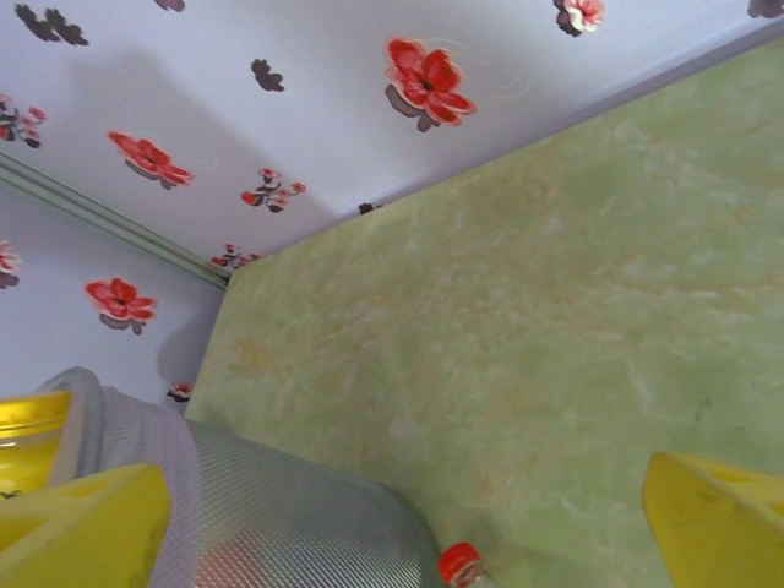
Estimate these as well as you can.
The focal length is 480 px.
Fingertips to the red-labelled bottle, what's the distance?
Around 28.3 centimeters, I'd say.
